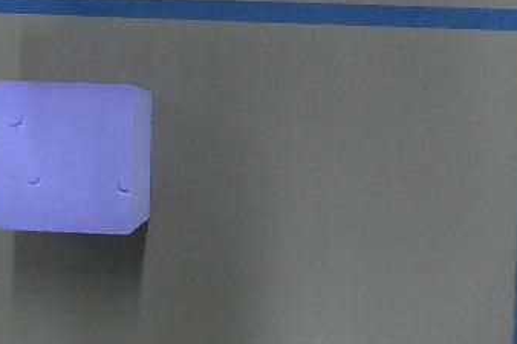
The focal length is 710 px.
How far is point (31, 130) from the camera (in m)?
0.285
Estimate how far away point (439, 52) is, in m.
0.329
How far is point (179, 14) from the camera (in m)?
0.342
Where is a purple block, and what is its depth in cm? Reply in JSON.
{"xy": [68, 146], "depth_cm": 28.3}
